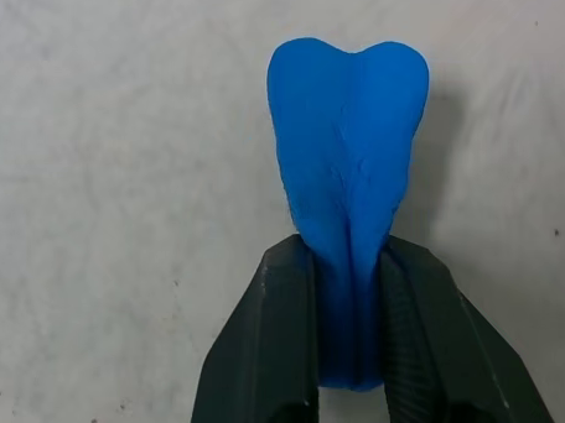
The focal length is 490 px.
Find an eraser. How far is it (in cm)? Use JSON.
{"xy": [348, 150], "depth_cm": 9.4}
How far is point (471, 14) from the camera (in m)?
0.129
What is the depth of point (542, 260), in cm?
10.8
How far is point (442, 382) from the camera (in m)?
0.061
